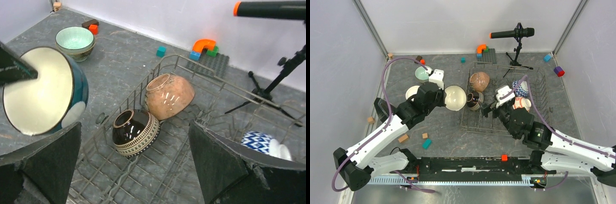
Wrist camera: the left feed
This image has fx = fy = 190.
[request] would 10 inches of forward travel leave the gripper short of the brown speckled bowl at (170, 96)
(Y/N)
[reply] N.
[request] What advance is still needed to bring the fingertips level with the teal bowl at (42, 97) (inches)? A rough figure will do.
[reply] Approximately 4 inches.
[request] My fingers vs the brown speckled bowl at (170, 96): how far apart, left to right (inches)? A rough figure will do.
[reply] Right 3 inches.
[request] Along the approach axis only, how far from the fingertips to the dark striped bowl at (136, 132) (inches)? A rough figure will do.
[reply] Approximately 4 inches.
